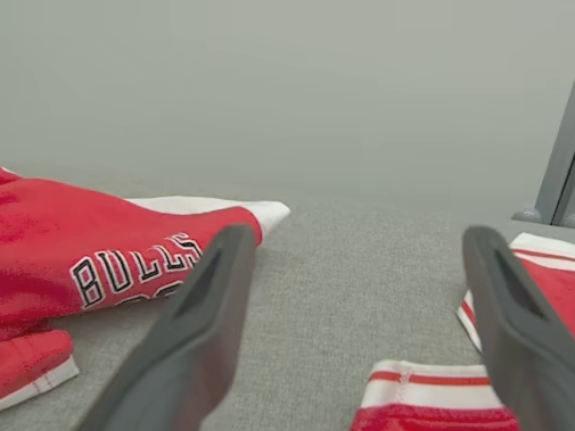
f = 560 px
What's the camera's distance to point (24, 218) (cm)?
34.8

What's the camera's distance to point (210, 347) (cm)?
8.2

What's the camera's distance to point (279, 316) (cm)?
29.9

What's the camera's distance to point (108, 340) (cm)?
28.2

